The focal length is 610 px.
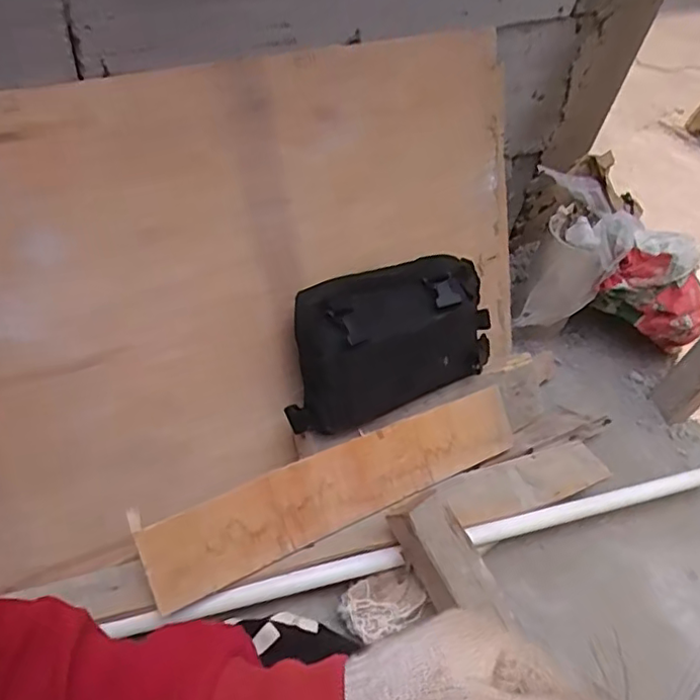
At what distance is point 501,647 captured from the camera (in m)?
0.27

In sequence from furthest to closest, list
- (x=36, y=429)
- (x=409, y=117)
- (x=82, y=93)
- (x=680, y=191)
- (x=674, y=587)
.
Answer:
(x=680, y=191) > (x=674, y=587) > (x=409, y=117) > (x=36, y=429) > (x=82, y=93)

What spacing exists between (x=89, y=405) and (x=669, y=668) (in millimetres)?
699

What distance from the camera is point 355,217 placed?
0.68 metres

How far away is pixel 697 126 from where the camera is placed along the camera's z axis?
57.40 inches

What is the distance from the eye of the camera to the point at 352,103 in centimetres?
61.7

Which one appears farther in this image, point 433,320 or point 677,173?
point 677,173

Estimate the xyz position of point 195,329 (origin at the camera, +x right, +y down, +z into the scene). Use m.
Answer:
(-0.160, -0.021, 0.627)

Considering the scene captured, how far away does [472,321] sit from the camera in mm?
734

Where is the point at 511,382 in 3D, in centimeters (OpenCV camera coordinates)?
(21.3, 4.3, 80.2)

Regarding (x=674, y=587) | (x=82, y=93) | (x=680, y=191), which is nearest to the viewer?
(x=82, y=93)

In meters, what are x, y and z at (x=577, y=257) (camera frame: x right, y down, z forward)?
(0.314, -0.128, 0.840)

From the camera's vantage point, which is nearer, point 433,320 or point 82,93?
point 82,93

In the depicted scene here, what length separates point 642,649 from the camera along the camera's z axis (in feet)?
2.30

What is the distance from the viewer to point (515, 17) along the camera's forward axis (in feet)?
2.35

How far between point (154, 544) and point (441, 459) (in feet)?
1.11

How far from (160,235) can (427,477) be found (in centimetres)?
40.6

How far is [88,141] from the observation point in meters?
0.53

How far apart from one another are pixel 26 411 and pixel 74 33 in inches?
13.18

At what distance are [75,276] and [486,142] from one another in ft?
1.58

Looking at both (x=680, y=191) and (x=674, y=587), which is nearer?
(x=674, y=587)

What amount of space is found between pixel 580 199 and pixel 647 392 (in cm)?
31.4

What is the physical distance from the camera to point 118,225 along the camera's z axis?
56.4 centimetres
